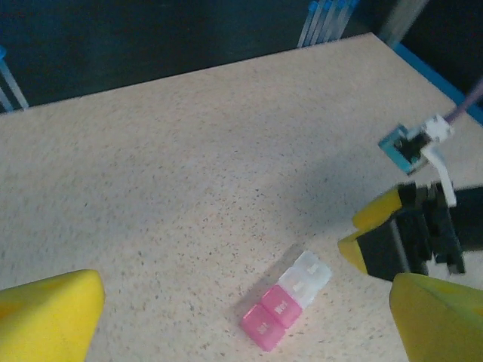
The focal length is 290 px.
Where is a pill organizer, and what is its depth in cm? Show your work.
Position in the image: (266, 323)
Endpoints: (272, 286), (301, 313)
Span in pixels = sqrt((301 - 272)**2 + (313 - 286)**2) = 40 px
Real span ~ 4.0 cm
Depth = focal length * real span / span in pixels = 290 * 4.0 / 40 = 29.0 cm
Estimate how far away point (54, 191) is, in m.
0.35
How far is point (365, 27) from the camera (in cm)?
67.5
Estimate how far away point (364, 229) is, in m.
0.27
